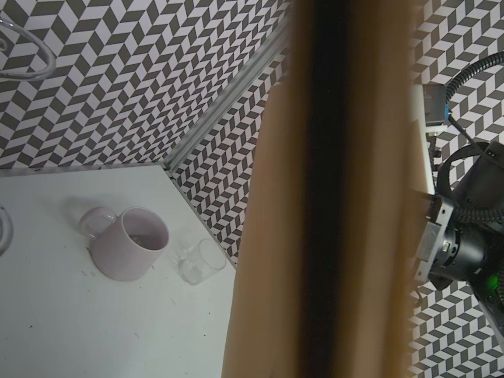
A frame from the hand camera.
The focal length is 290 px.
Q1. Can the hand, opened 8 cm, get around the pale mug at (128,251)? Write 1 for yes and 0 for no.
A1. 0

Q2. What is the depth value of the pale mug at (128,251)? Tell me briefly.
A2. Looks like 48.5 cm.

